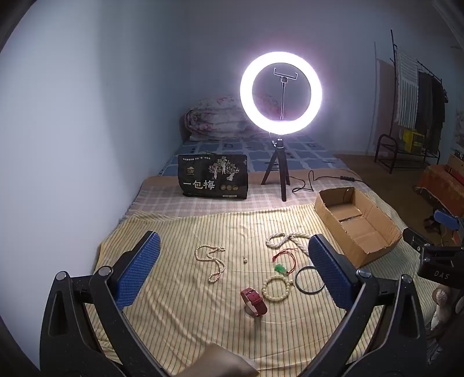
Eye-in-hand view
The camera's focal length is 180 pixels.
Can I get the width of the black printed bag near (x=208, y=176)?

About 14.4 cm

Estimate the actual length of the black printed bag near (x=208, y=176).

About 23.8 cm

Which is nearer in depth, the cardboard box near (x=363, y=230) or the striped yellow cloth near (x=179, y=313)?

The striped yellow cloth

